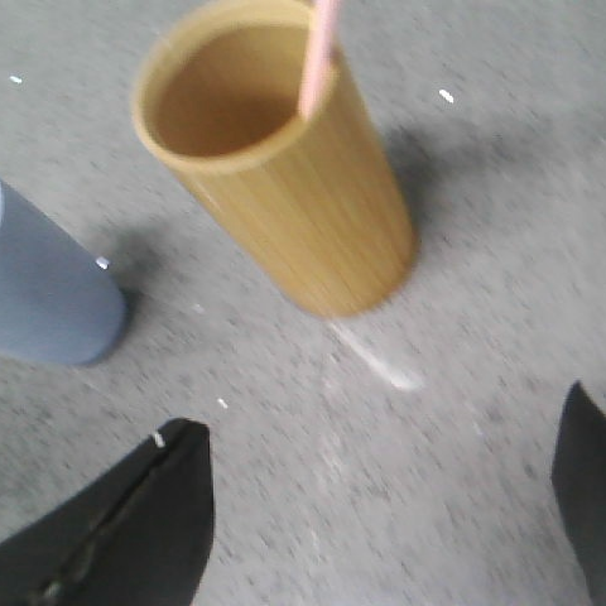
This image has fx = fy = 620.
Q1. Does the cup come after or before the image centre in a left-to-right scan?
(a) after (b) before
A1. b

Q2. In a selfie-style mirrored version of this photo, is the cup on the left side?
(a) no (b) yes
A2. a

